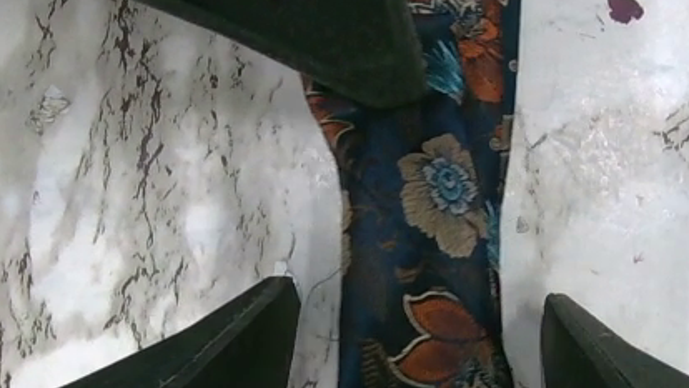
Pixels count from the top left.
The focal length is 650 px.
Am I, at my fingertips, closer than 1 cm to the fabric at (426,383)? Reply YES or NO.
=> NO
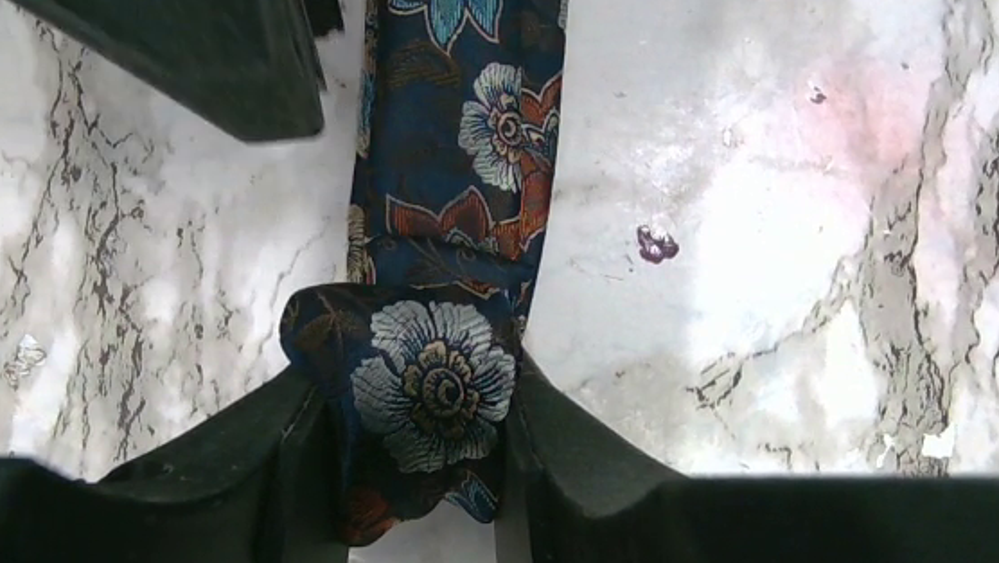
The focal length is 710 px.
Am I, at my fingertips, closer than 8 cm to the fabric at (410,348)? Reply YES or NO.
=> YES
